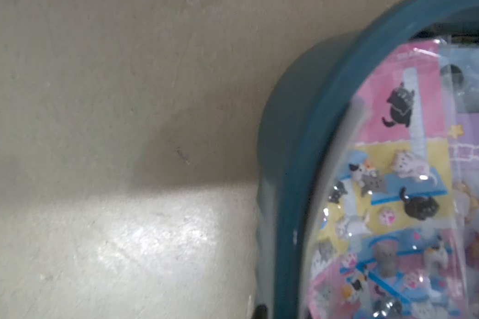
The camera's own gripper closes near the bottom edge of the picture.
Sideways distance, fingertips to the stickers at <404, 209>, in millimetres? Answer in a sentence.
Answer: Lining my fingers up with the stickers at <404, 209> takes a sideways move of 47mm right.
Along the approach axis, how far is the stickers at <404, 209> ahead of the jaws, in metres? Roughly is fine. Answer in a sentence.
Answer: The forward distance from the fingertips along the gripper's axis to the stickers at <404, 209> is 0.03m.
